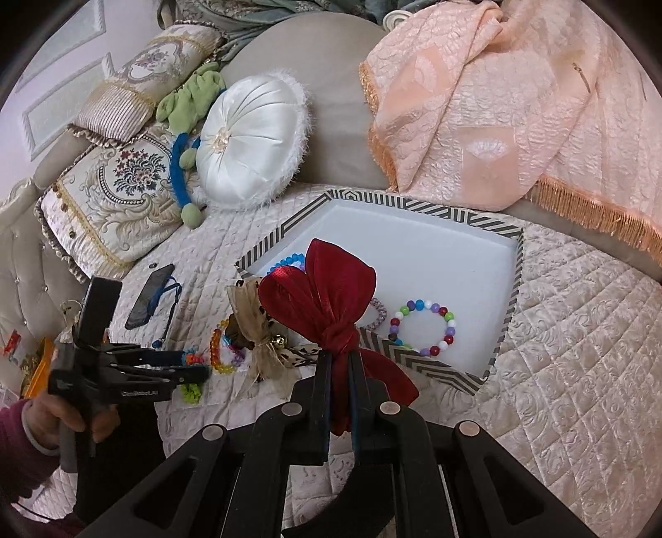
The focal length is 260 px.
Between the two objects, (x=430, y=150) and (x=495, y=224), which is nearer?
(x=495, y=224)

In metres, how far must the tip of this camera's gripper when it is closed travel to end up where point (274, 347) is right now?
0.115

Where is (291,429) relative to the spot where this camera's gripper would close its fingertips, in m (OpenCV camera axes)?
(-0.014, 0.006, -0.058)

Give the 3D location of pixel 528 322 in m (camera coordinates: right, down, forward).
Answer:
(0.210, 0.031, 0.215)

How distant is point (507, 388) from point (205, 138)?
0.818 m

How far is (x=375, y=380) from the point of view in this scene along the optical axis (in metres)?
0.098

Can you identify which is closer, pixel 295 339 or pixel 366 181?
pixel 295 339

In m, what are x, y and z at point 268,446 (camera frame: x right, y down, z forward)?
(-0.018, 0.042, 0.060)

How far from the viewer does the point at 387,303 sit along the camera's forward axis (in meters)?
0.275

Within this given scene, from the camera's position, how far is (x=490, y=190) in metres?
0.333

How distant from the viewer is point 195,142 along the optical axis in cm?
61.3

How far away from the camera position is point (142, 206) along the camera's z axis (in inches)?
21.32

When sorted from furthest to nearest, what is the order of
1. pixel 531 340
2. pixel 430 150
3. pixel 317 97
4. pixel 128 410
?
pixel 317 97, pixel 430 150, pixel 128 410, pixel 531 340

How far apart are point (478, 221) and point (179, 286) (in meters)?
0.476

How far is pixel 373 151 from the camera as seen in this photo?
16.70 inches

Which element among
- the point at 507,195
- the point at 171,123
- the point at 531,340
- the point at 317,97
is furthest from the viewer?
the point at 171,123

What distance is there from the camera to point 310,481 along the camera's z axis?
163mm

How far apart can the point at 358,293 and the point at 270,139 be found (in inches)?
18.47

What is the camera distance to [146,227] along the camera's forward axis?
55.3cm

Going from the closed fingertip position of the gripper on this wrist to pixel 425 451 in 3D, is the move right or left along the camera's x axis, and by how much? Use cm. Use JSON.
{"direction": "right", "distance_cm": 2.4}

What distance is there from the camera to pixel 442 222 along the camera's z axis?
1.117 ft

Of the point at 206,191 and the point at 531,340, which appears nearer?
the point at 531,340

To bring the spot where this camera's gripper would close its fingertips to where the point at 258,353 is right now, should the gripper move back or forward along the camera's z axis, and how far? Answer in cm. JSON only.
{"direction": "forward", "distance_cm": 9.4}

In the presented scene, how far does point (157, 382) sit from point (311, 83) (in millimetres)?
632

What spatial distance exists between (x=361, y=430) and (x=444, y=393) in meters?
0.158

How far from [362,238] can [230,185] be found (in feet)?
1.178

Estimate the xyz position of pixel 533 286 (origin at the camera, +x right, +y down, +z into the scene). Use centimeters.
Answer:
(24.6, -0.9, 24.4)
